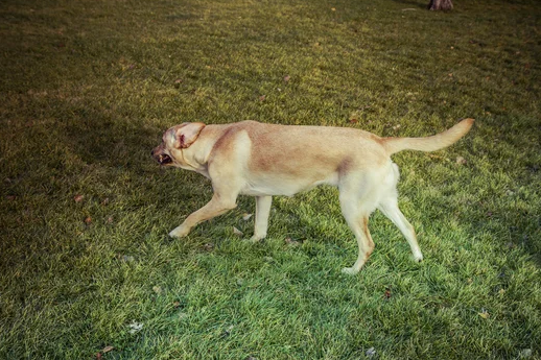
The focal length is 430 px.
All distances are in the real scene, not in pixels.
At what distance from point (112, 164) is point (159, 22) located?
371 inches

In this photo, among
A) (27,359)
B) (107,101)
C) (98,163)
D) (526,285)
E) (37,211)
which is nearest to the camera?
(27,359)

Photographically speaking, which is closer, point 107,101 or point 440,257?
point 440,257

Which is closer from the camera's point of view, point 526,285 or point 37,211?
point 526,285

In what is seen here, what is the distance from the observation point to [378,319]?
3621 millimetres

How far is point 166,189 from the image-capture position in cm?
547

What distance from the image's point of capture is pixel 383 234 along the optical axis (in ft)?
15.7

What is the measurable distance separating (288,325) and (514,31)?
15271 mm

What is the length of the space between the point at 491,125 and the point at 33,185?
736 centimetres

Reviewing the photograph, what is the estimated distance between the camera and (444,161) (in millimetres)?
6477

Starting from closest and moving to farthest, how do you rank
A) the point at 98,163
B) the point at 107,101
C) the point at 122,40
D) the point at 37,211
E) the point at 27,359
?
the point at 27,359
the point at 37,211
the point at 98,163
the point at 107,101
the point at 122,40

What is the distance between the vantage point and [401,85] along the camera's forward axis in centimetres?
964

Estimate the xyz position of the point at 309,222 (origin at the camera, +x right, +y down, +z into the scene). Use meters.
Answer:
(0.44, 0.49, 4.91)

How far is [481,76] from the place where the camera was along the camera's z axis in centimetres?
1034

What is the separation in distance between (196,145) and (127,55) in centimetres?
741

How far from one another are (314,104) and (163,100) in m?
2.83

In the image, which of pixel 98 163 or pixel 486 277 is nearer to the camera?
pixel 486 277

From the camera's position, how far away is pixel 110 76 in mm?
9185

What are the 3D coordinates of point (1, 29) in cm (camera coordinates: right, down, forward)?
(-768, -429, 1260)

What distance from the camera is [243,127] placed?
14.0 ft

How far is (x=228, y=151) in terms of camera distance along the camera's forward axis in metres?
4.09

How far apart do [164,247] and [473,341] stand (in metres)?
2.89

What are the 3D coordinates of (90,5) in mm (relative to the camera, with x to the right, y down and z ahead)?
(-6501, -6295, 15871)
